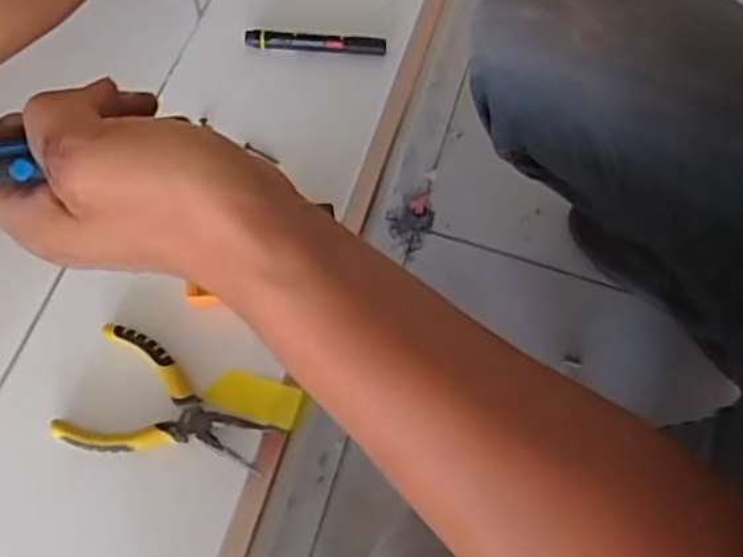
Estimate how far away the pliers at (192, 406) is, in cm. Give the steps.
Edge pixels: (103, 333), (303, 403)
Actual span parallel to the image plane ≈ 16.0 cm
Span in the image = √((303 - 103)² + (403 - 333)²) = 212 px
Focal length ≈ 750 px
Distance = focal length × actual span / span in the image = 750 × 16.0 / 212 = 56.6 cm
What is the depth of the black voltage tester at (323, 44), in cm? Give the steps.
Edge pixels: (244, 39), (386, 48)
Actual span parallel to the image plane ≈ 13.6 cm
Span in the image = √((386 - 244)² + (48 - 39)²) = 142 px
Distance = focal length × actual span / span in the image = 750 × 13.6 / 142 = 71.8 cm
